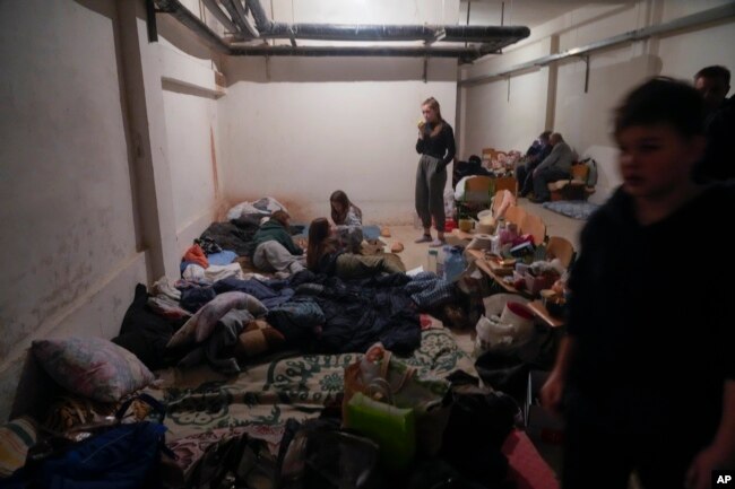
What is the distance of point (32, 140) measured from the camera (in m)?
2.23

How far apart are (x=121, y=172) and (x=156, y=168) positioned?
30cm

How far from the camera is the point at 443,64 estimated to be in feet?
20.2

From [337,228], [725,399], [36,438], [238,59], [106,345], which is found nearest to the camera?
[725,399]

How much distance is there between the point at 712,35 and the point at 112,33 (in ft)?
18.8

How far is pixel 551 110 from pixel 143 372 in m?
8.32

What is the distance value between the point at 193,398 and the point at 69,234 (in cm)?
111

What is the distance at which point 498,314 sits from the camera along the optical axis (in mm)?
2814

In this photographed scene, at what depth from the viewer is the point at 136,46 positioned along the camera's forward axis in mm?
3242

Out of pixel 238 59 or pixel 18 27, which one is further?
pixel 238 59

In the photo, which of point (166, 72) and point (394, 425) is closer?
point (394, 425)

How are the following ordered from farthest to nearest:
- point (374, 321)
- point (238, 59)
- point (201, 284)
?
point (238, 59) → point (201, 284) → point (374, 321)

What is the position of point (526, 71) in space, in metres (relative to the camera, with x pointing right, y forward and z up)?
(3.22, 9.56, 3.50)

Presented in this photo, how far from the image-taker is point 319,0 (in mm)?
5844

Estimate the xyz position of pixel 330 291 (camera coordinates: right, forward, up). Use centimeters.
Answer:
(-27, 351, -35)

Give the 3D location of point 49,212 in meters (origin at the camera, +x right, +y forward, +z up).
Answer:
(-1.58, 2.35, 0.16)

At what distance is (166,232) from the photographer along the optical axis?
3680mm

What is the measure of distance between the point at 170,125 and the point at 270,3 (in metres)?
2.41

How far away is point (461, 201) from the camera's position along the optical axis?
215 inches

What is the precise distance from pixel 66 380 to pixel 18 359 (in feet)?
0.71

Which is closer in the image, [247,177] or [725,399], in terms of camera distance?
[725,399]

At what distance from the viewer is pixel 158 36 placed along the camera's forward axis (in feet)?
13.0

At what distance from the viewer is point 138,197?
345 cm
